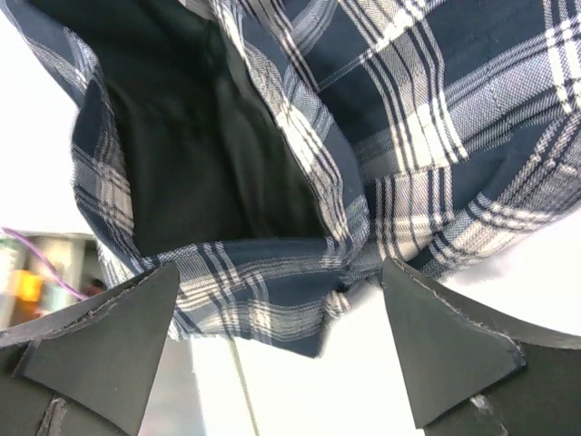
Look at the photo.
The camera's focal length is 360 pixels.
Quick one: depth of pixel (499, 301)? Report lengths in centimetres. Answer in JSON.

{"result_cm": 16.7}

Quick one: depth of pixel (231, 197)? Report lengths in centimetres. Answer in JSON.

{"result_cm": 26.8}

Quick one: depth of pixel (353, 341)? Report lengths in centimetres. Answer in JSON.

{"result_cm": 24.5}

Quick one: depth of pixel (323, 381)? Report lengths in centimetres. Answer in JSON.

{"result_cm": 26.6}

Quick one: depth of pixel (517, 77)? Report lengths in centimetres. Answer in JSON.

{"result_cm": 15.6}

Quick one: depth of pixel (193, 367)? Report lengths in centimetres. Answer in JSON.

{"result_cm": 48.7}

